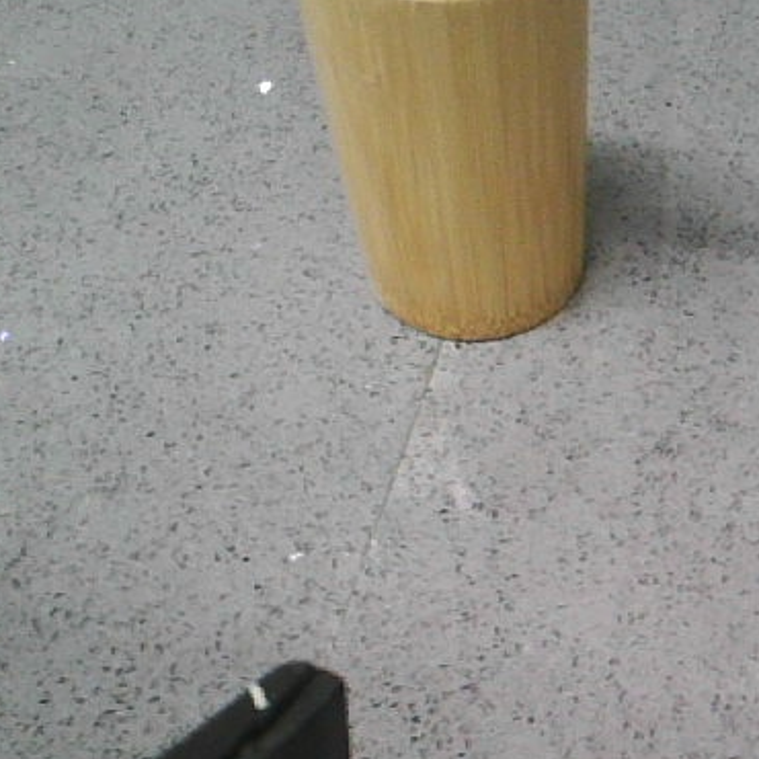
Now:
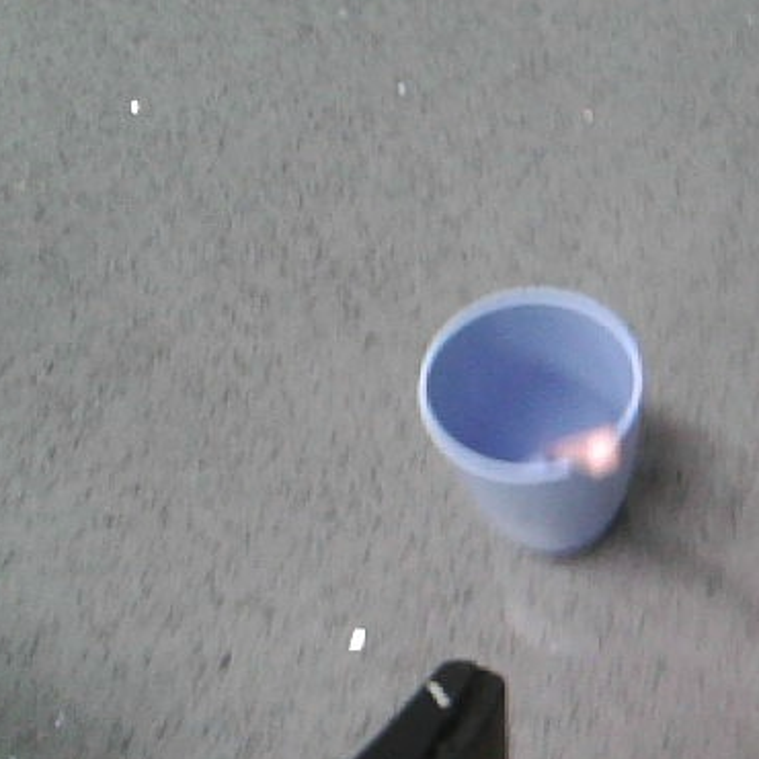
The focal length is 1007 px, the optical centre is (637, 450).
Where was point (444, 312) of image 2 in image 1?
out of view
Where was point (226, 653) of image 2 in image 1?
out of view
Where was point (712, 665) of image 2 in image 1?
[272, 307]
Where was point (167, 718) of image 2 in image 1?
out of view
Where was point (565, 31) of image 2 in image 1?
out of view
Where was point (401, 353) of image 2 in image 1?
out of view
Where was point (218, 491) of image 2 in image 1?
out of view
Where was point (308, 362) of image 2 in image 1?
out of view
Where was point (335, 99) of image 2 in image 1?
out of view
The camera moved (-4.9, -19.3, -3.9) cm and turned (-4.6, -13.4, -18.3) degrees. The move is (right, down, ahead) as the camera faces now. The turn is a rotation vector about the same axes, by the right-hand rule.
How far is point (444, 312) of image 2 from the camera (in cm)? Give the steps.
Match in image 1: out of view, so can't triangulate
Estimated depth ≈ 49.8 cm
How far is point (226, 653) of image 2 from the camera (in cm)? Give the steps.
Match in image 1: out of view, so can't triangulate
Estimated depth ≈ 41.5 cm
